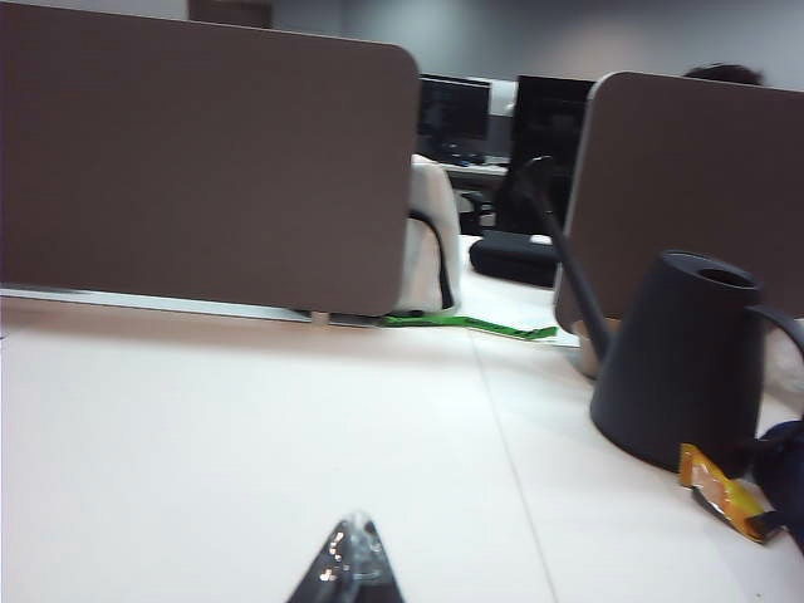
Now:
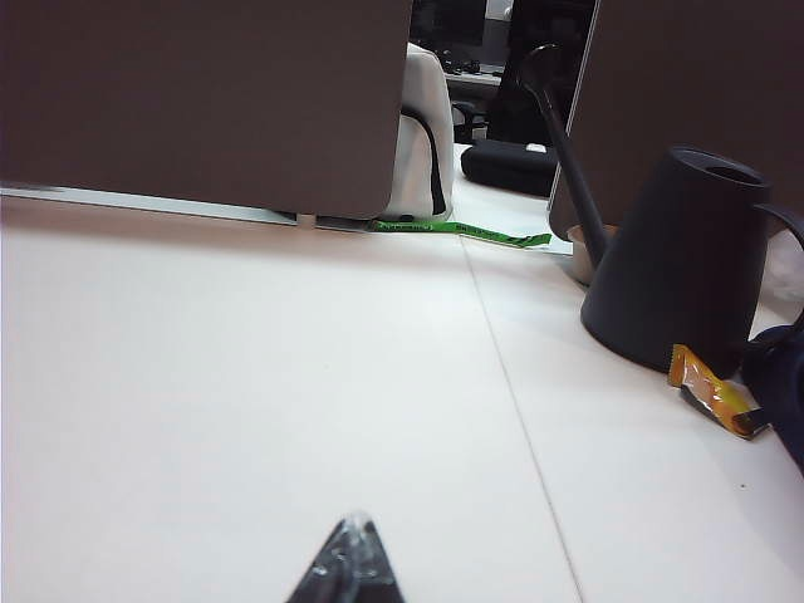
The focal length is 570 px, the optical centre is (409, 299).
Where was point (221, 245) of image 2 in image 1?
[237, 344]
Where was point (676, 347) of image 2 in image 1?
[684, 446]
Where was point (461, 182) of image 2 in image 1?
[470, 275]
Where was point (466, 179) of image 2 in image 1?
[475, 270]
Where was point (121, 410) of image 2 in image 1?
[136, 518]
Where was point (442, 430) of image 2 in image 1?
[451, 537]
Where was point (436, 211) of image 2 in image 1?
[445, 306]
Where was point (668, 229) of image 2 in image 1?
[667, 329]
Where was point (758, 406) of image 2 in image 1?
[771, 507]
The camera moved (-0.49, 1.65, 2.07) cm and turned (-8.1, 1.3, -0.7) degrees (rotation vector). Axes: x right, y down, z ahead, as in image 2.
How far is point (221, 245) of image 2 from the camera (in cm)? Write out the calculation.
In image 1: (237, 344)
Lens distortion: small
Without the rotation = (237, 344) rotated by (8.1, -1.3, 0.7) degrees = (223, 261)
Shift in y = 261 - 245 = 16 px
Pixels from centre = 261 - 299 = -38 px
Depth = (focal length × move down - pixels from centre × move ahead) / shift = (570 × 1.65 - (-38) × 2.07) / 16 = (940.5 - (-78.66)) / 16 = 1019.16 / 16 = 63.7 cm
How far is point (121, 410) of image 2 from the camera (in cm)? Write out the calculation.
In image 1: (136, 518)
Lens distortion: small
Without the rotation = (136, 518) rotated by (8.1, -1.3, 0.7) degrees = (130, 428)
Shift in y = 428 - 410 = 18 px
Pixels from centre = 428 - 299 = 129 px
Depth = (focal length × move down - pixels from centre × move ahead) / shift = (570 × 1.65 - 129 × 2.07) / 18 = (940.5 - 267.03) / 18 = 673.47 / 18 = 37.4 cm
